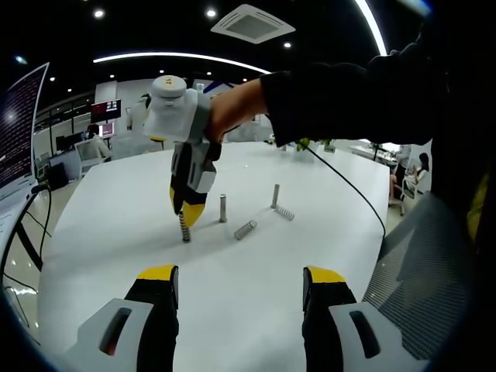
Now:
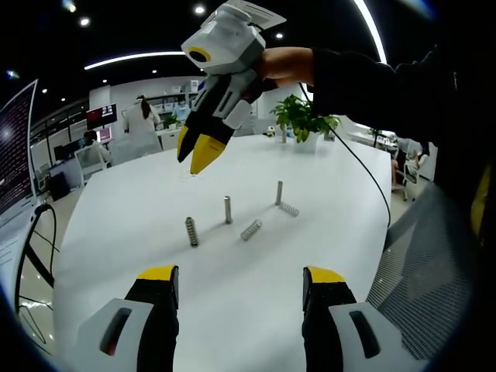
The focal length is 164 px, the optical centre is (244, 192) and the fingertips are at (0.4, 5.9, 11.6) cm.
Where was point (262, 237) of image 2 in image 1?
[256, 238]
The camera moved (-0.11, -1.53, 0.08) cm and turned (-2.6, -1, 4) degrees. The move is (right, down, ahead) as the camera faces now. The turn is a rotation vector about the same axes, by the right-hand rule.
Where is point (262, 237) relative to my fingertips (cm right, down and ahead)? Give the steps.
Same point in image 1: (256, 238)
Lens distortion: small
Without the rotation = (256, 238) rotated by (2.6, 1, -4) degrees = (262, 229)
Parallax in y = 229 - 237 = -8 px, too small to triangulate
Depth by eye ≈ 29.2 cm
Right of the camera ≈ 3.2 cm
Down from the camera ≈ 8.2 cm
Offset = (right, down, depth) - fingertips = (3.2, 8.2, 29.2) - (0.4, 5.9, 11.6) = (2.8, 2.3, 17.6) cm
Between the fingers? no
